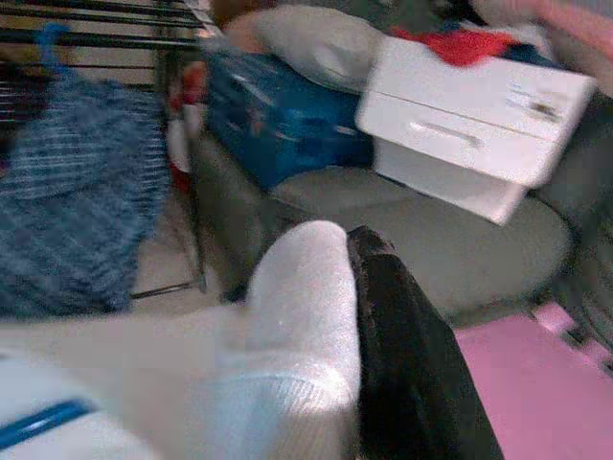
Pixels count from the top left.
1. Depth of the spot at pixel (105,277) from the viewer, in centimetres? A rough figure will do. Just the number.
61
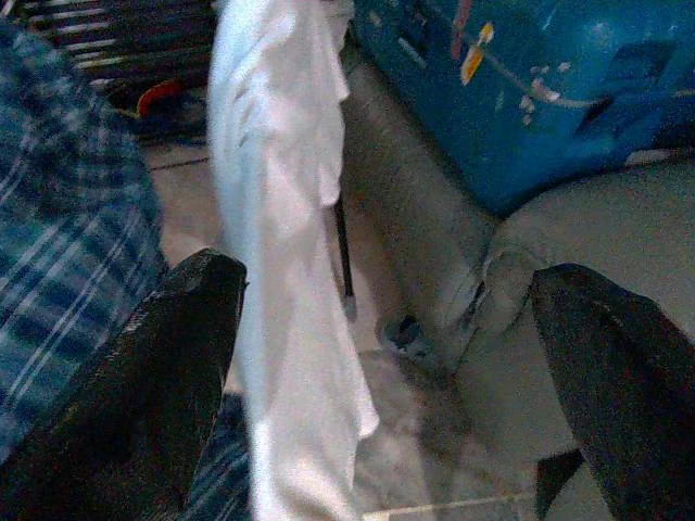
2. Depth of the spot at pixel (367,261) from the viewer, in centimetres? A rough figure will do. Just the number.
93
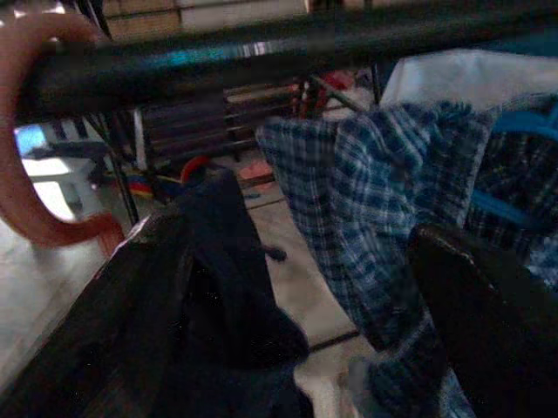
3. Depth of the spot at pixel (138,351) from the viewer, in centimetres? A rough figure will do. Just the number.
6
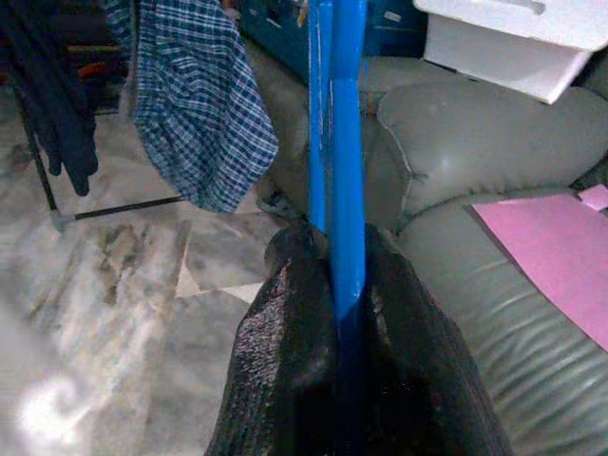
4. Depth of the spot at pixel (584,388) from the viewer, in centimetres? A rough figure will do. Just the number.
46
